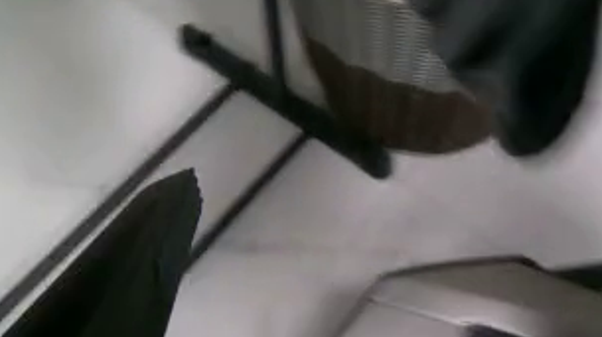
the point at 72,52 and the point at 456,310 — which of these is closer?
the point at 456,310

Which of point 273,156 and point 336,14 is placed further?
point 273,156

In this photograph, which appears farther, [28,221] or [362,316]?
[28,221]

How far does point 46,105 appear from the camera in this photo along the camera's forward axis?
3.358ft

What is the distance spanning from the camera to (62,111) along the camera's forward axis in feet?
3.34

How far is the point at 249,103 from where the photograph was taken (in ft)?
3.34

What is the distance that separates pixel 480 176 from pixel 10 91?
0.72 m

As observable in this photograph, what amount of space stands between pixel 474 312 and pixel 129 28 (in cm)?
75.2

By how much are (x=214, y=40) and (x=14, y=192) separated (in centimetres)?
36.2

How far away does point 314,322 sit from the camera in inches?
33.83

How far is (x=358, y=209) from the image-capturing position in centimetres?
93.6

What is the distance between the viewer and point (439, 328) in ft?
1.94

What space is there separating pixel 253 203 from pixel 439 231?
27.1 centimetres

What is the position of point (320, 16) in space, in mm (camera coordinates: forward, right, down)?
(786, 25, -181)

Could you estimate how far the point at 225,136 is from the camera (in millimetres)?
993

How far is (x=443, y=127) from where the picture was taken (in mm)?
895

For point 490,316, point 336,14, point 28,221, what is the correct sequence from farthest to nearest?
1. point 28,221
2. point 336,14
3. point 490,316

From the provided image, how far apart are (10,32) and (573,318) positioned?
3.075 feet

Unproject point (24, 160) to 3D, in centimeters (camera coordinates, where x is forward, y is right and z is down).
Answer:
(97.9, -39.1, -0.9)

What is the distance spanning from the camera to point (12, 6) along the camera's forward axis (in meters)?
1.10

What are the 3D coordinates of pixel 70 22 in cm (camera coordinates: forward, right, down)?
(109.5, -36.4, -23.0)

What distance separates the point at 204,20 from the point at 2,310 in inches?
20.97

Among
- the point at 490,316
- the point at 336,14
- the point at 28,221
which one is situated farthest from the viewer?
the point at 28,221
